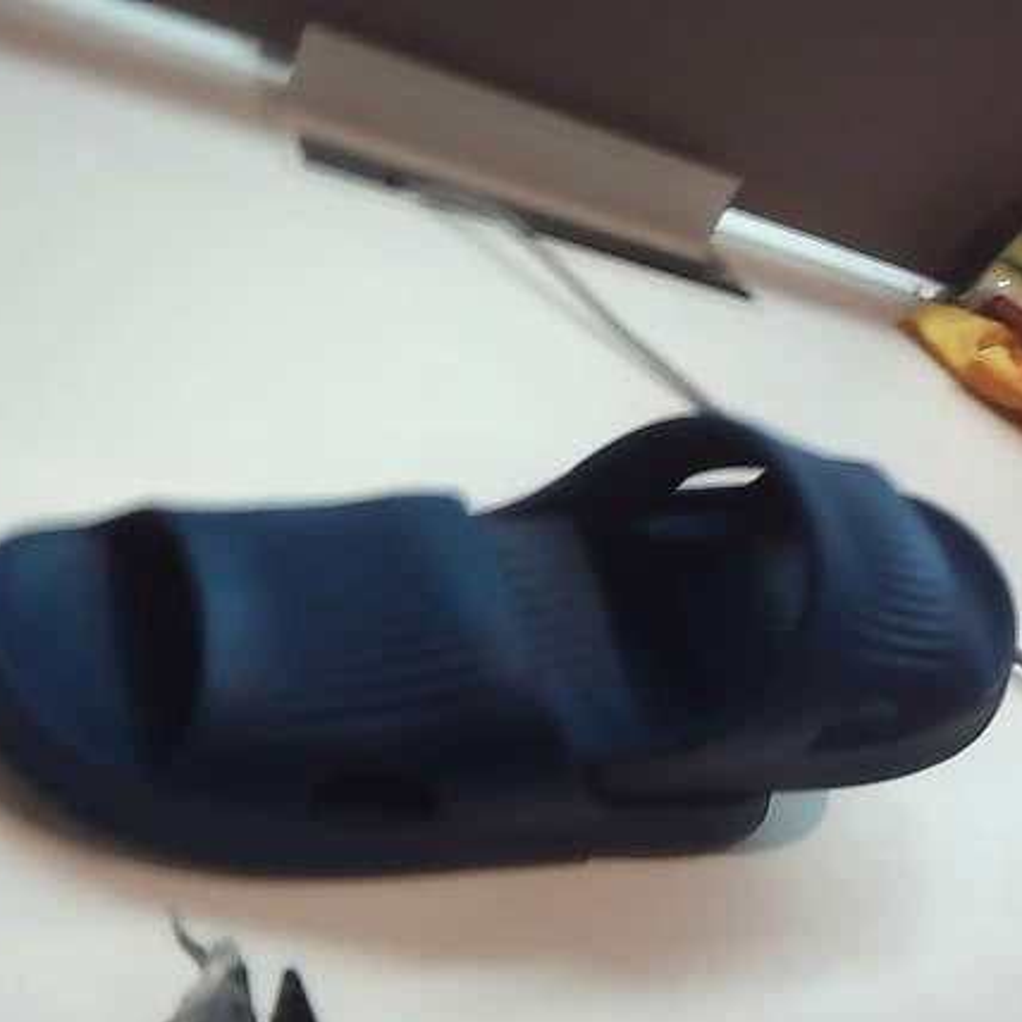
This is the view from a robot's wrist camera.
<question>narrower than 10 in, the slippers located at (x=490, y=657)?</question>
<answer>Yes.</answer>
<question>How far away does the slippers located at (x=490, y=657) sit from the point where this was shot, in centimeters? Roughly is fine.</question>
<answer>29 cm.</answer>
